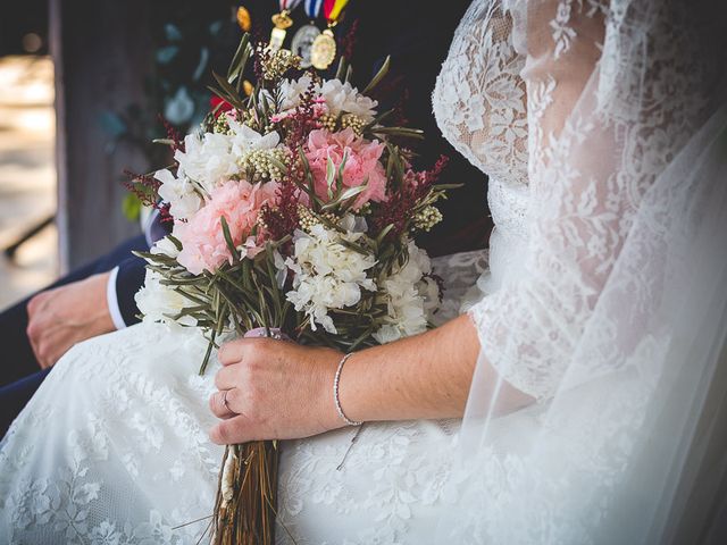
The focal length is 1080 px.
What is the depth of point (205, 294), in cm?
98.3
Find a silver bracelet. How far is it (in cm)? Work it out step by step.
Pixel: (336, 393)
Endpoints: (341, 358), (345, 422)
Size in pixels = sqrt((345 - 341)**2 + (422 - 358)**2) = 64 px
Real size ~ 5.6 cm
Depth = focal length * real size / size in pixels = 1080 * 5.6 / 64 = 94.5 cm
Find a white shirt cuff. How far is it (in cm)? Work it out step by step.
Pixel: (114, 301)
Endpoints: (111, 269), (118, 328)
Size in pixels = sqrt((118 - 111)**2 + (328 - 269)**2) = 59 px
Real size ~ 6.8 cm
Depth = focal length * real size / size in pixels = 1080 * 6.8 / 59 = 124.5 cm
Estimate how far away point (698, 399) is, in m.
0.844
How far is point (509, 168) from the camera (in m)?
0.946
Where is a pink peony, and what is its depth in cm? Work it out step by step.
Pixel: (210, 227)
Endpoints: (182, 265), (274, 182)
Size in pixels = sqrt((274 - 182)**2 + (265 - 182)**2) = 124 px
Real size ~ 10.6 cm
Depth = focal length * real size / size in pixels = 1080 * 10.6 / 124 = 92.3 cm
